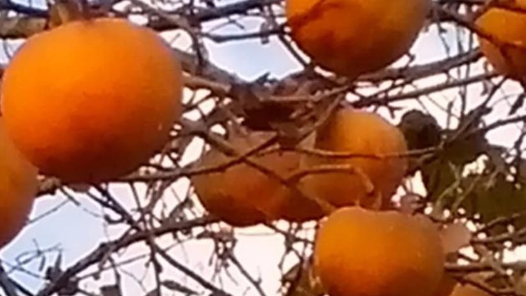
Depth of the sunlit fruit near (91, 98) from the viewer, in m? No need to be exact. Digits only.

1.1

Tell me which of the spot at pixel (128, 128) and the spot at pixel (247, 140) is more distant from the lens.

spot at pixel (247, 140)

Estimate the distance between the camera and the spot at pixel (412, 285). In m, please. No need to be exact. Digits only.

1.3

